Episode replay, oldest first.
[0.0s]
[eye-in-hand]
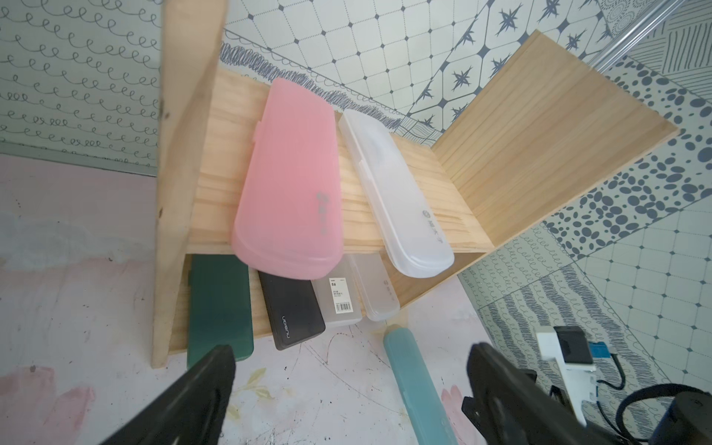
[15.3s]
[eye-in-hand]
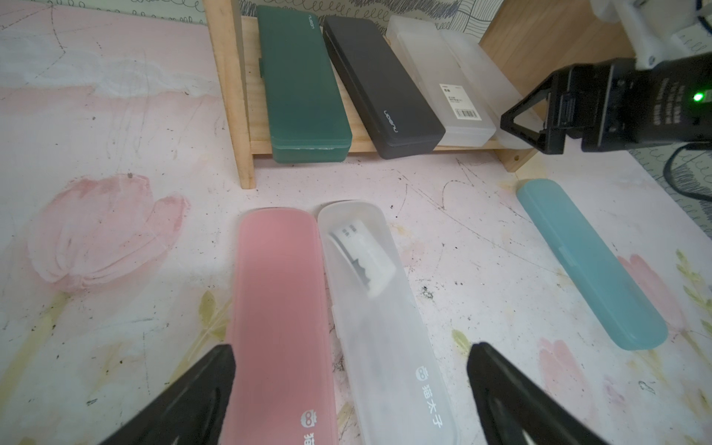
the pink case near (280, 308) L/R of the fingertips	Left.
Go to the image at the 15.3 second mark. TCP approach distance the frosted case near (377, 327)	10.2 centimeters.
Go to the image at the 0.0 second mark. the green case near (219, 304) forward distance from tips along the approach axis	16.7 centimeters.
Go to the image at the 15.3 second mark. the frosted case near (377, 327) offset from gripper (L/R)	Right 2.4 centimeters.
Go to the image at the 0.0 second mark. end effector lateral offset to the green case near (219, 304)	Left 16.2 centimeters.
